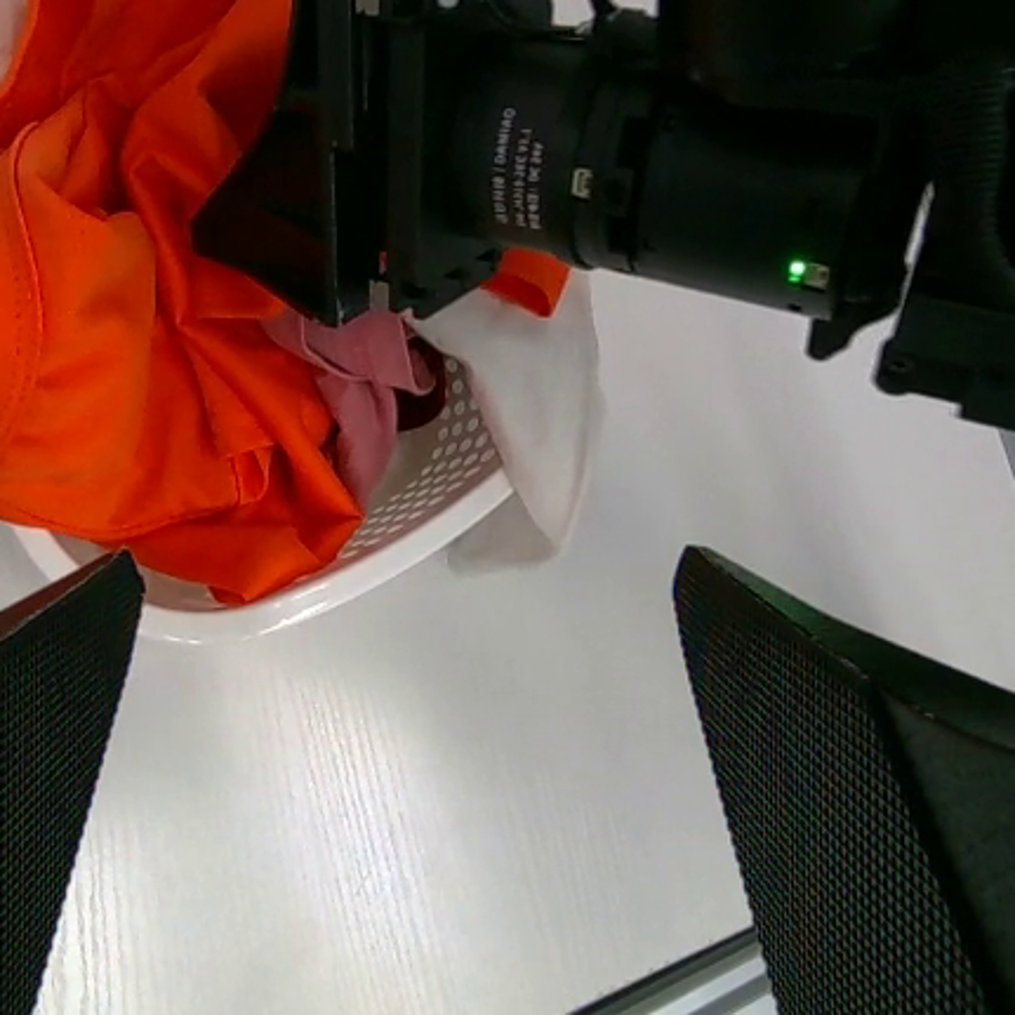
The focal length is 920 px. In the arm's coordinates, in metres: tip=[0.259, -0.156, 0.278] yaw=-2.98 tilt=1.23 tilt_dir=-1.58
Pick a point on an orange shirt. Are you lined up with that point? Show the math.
Orange shirt: at (83, 380)
Spot straight below the gripper: (142, 681)
Error right in the picture: about -0.044 m
Error up in the picture: about 0.074 m
Picture right, in the arm's axes = (cos(yaw), sin(yaw)) = (cos(-2.98), sin(-2.98)) = (-0.987, -0.161)
Picture up, in the arm's axes = (-sin(yaw), cos(yaw)) = (0.161, -0.987)
Move = error right * picture right + error up * picture up = -0.044 * (-0.987, -0.161) + 0.074 * (0.161, -0.987) = (0.055, -0.066) m
New position = tip + move = (0.259, -0.156) + (0.055, -0.066) = (0.314, -0.222) m
Length of the move = sqrt(0.055^2 + (-0.066)^2) = 0.086 m
Lined up (within 0.02 m)? 0.086 >= 0.02, so no
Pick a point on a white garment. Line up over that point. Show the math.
White garment: at (533, 368)
Spot straight below the gripper: (142, 681)
Error right in the picture: about 0.127 m
Error up in the picture: about 0.117 m
Picture right, in the arm's axes = (cos(yaw), sin(yaw)) = (cos(-2.98), sin(-2.98)) = (-0.987, -0.161)
Picture up, in the arm's axes = (-sin(yaw), cos(yaw)) = (0.161, -0.987)
Move = error right * picture right + error up * picture up = 0.127 * (-0.987, -0.161) + 0.117 * (0.161, -0.987) = (-0.107, -0.136) m
New position = tip + move = (0.259, -0.156) + (-0.107, -0.136) = (0.152, -0.292) m
Length of the move = sqrt((-0.107)^2 + (-0.136)^2) = 0.173 m
Lined up to begin with (within 0.02 m)? 0.173 >= 0.02, so no
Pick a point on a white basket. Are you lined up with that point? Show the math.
White basket: at (443, 483)
Spot straight below the gripper: (142, 681)
Error right in the picture: about 0.111 m
Error up in the picture: about 0.081 m
Picture right, in the arm's axes = (cos(yaw), sin(yaw)) = (cos(-2.98), sin(-2.98)) = (-0.987, -0.161)
Picture up, in the arm's axes = (-sin(yaw), cos(yaw)) = (0.161, -0.987)
Move = error right * picture right + error up * picture up = 0.111 * (-0.987, -0.161) + 0.081 * (0.161, -0.987) = (-0.097, -0.098) m
New position = tip + move = (0.259, -0.156) + (-0.097, -0.098) = (0.162, -0.254) m
Length of the move = sqrt((-0.097)^2 + (-0.098)^2) = 0.138 m
Lined up (within 0.02 m)? 0.138 >= 0.02, so no
